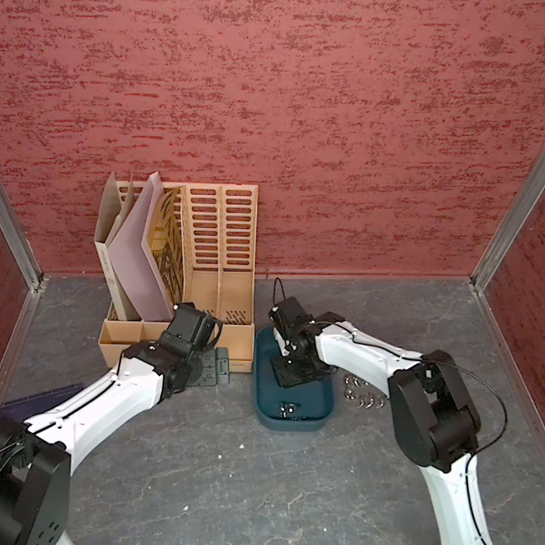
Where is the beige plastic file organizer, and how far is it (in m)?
(202, 239), 1.174 m
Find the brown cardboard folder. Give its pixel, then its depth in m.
(113, 205), 0.985 m
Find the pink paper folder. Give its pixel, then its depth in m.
(144, 287), 1.024 m
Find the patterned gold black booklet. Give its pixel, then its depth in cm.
(166, 243), 102.9 cm
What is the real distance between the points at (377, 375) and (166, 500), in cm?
47.3
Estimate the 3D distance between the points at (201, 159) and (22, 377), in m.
0.621
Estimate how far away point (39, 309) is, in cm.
118.5
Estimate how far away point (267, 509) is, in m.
0.860
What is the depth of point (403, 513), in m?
0.860
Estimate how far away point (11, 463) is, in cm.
50.5
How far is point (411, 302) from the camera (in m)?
1.188
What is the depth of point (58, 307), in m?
1.173
